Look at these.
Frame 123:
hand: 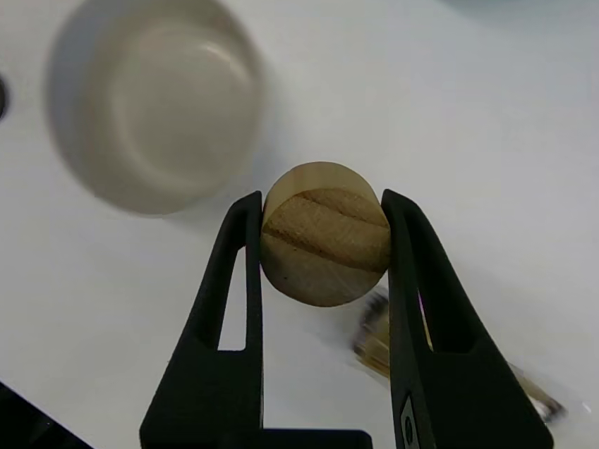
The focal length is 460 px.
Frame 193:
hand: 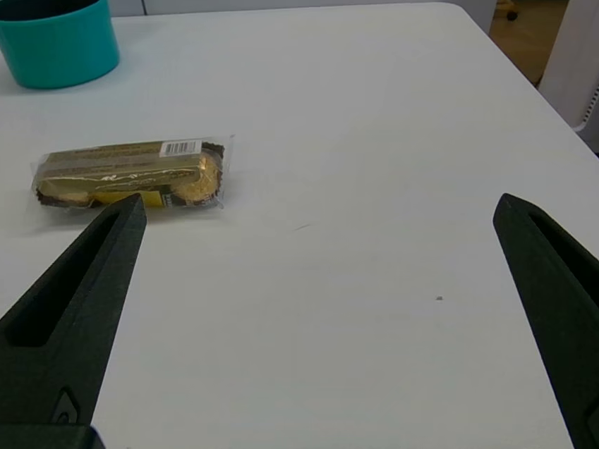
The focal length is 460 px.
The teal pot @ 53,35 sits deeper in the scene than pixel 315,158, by 66 millimeters.
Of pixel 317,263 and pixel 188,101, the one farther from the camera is pixel 188,101.
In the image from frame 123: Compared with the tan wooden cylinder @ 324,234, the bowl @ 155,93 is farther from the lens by 158 millimeters.
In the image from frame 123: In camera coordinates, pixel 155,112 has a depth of 275 millimeters.
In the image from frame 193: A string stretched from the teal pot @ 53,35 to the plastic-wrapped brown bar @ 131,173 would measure 220 millimeters.
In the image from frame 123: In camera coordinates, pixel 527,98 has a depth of 264 millimeters.
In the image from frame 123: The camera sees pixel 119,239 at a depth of 293 millimeters.
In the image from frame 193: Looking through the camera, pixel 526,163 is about 328 millimeters away.
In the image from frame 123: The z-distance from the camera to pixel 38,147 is 287 millimeters.
